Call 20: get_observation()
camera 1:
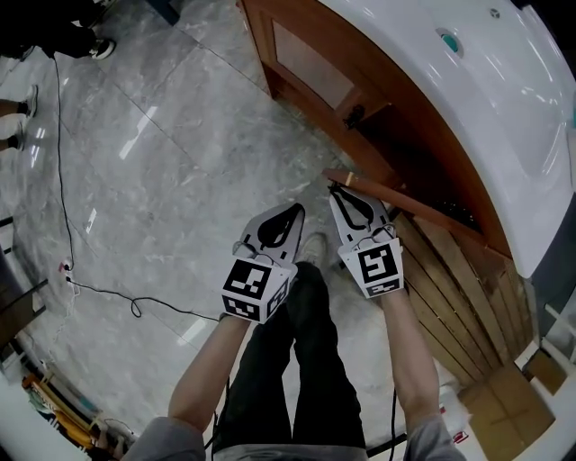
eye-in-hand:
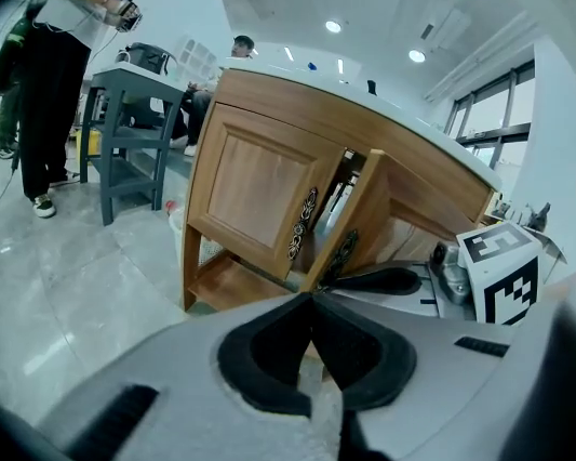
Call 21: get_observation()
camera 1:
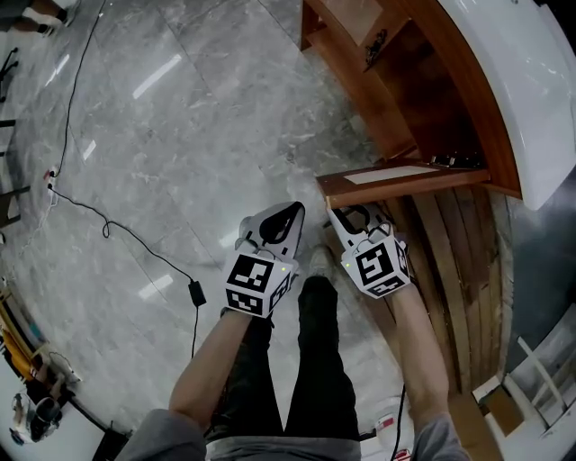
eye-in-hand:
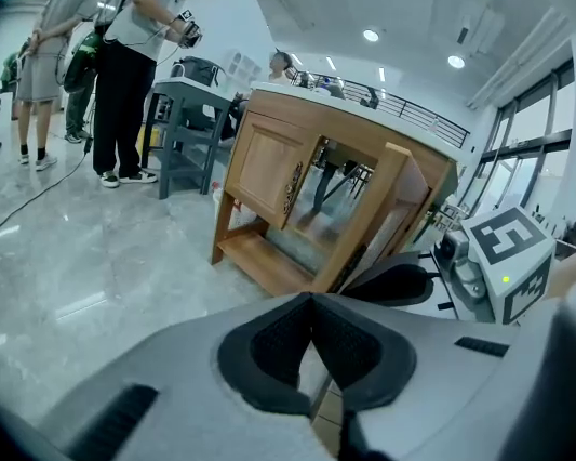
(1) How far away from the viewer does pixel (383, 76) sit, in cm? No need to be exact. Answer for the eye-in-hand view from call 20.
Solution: 359 cm.
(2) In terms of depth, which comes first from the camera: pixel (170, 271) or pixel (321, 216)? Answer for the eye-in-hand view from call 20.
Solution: Pixel (321, 216).
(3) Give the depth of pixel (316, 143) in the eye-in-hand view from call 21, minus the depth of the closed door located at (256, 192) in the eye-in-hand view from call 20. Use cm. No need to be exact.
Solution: 5 cm.
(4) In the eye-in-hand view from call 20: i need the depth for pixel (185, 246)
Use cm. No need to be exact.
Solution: 42 cm.
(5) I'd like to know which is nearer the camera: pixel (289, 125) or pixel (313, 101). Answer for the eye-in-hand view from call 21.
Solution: Pixel (313, 101).
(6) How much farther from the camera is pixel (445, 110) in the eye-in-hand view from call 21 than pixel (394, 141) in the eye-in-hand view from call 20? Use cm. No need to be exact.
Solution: 278 cm.
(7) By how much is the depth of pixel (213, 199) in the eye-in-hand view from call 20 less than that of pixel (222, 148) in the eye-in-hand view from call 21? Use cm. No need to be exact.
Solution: 119 cm.
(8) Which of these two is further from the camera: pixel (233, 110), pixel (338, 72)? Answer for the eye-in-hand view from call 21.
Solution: Pixel (338, 72).
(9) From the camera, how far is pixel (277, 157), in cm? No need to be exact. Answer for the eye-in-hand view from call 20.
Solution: 27 cm.
